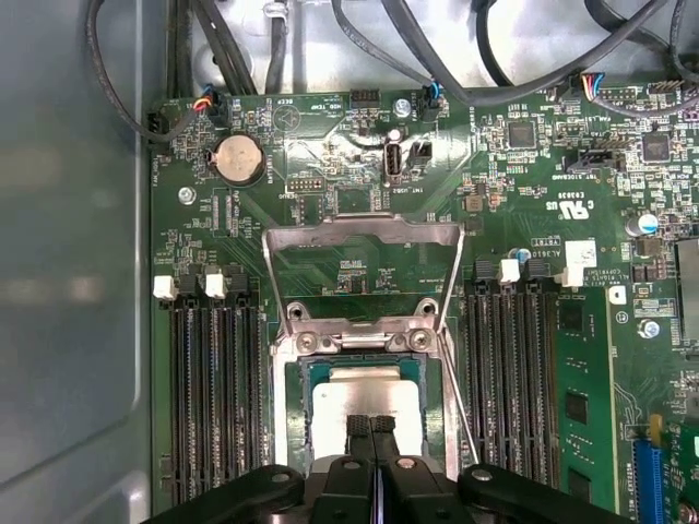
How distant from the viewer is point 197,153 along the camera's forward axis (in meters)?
0.189

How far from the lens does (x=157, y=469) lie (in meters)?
0.179

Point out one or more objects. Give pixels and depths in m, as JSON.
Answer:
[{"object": "cpu", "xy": [366, 386], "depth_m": 0.173}, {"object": "cover", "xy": [360, 228], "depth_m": 0.126}, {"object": "green board", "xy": [329, 143], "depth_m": 0.189}]

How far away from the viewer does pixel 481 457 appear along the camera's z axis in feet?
0.583

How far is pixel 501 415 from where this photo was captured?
178 mm

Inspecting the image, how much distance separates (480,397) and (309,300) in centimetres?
8.1

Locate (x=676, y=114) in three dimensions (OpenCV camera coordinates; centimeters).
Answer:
(14.5, -6.7, 18.8)

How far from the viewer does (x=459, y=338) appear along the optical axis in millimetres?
181

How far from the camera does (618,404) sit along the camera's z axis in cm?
18.0

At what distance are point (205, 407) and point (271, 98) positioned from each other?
135 millimetres

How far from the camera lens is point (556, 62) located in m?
0.203

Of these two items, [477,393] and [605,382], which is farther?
[477,393]

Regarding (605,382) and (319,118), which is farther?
(319,118)

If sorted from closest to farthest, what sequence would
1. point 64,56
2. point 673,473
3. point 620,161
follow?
point 64,56 < point 673,473 < point 620,161

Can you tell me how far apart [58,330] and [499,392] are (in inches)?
6.37

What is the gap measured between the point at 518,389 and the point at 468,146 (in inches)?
4.12

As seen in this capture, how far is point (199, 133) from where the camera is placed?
190mm

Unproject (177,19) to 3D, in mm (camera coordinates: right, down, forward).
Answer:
(-81, -119, 206)
